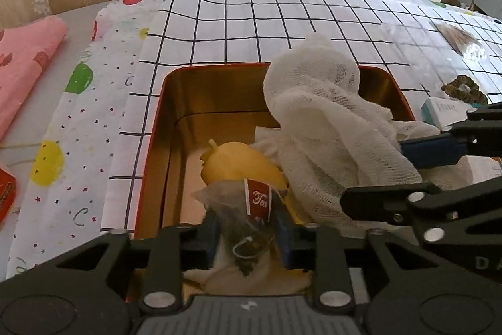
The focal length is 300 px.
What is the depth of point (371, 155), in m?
0.154
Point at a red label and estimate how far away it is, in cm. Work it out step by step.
Position in the image: (258, 192)
Edge pixels: (246, 204), (271, 202)
Span in pixels = √((271 - 246)² + (204 - 202)²) = 25 px
Real span ≈ 1.2 cm
Distance = focal length · real span / span in pixels = 300 · 1.2 / 25 = 14.4 cm
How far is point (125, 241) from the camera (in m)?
0.084
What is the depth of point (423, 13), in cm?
42.2
